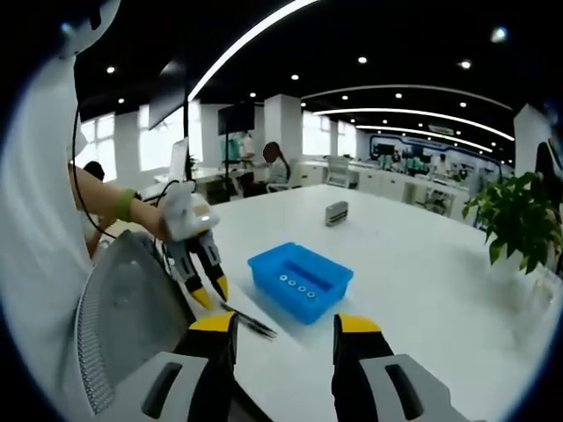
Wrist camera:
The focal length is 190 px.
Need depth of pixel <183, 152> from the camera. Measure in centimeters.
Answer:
Approximately 78.9 cm.
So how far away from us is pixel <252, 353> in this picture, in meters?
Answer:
Looks like 0.214 m.
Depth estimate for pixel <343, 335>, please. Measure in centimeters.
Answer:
Its depth is about 7.8 cm.
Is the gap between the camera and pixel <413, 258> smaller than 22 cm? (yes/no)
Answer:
no
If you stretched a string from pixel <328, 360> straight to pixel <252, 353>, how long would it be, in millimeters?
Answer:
Straight line: 107 mm.
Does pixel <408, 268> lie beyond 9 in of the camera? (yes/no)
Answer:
yes
